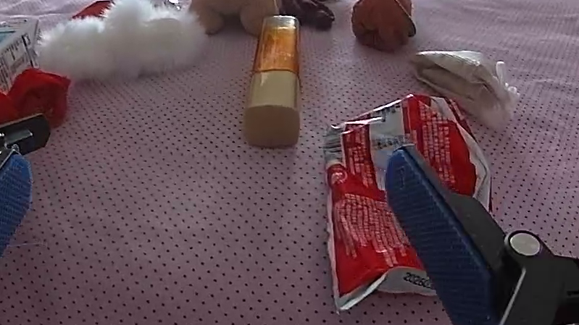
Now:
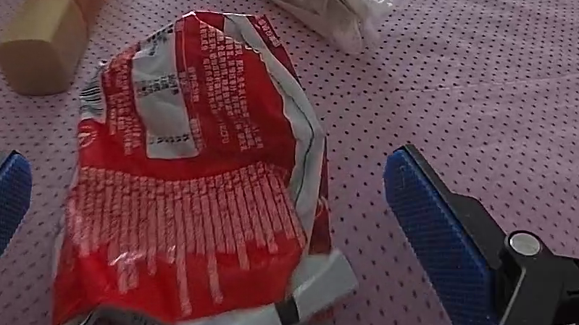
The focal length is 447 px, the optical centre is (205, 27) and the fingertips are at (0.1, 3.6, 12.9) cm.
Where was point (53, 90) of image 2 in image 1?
[284, 144]
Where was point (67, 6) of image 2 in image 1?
[294, 82]
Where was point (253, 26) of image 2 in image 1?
[449, 106]
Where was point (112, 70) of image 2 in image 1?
[352, 131]
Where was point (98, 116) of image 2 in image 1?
[341, 162]
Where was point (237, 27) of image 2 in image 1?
[439, 106]
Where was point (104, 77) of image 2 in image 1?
[345, 135]
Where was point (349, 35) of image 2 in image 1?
[493, 114]
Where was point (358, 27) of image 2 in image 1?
[500, 109]
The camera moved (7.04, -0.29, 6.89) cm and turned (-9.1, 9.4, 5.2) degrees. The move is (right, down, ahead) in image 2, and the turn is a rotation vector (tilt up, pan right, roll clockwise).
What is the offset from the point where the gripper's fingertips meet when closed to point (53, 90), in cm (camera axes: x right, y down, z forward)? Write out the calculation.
Same point in image 1: (284, 144)
Lens distortion: too large to triangulate
Estimated depth ≈ 17.6 cm
Right of the camera ≈ -6.3 cm
Down from the camera ≈ 2.6 cm
From the fingertips = (right, down, depth) - fingertips = (-6.3, 2.6, 17.6) - (0.1, 3.6, 12.9) = (-6.4, -1.0, 4.7) cm
Would closing now pinch that exact spot? no
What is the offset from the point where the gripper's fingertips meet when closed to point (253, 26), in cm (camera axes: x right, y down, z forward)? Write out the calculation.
Same point in image 1: (449, 106)
Lens distortion: too large to triangulate
Estimated depth ≈ 14.0 cm
Right of the camera = (x - centre x) × depth / focal length = (253 - 205) × 14.0 / 447 = 1.5 cm
Down from the camera = (y - centre y) × depth / focal length = (26 - 27) × 14.0 / 447 = 0.0 cm
From the fingertips = (right, down, depth) - fingertips = (1.5, 0.0, 14.0) - (0.1, 3.6, 12.9) = (1.4, -3.6, 1.1) cm
Would closing now pinch that exact spot? no
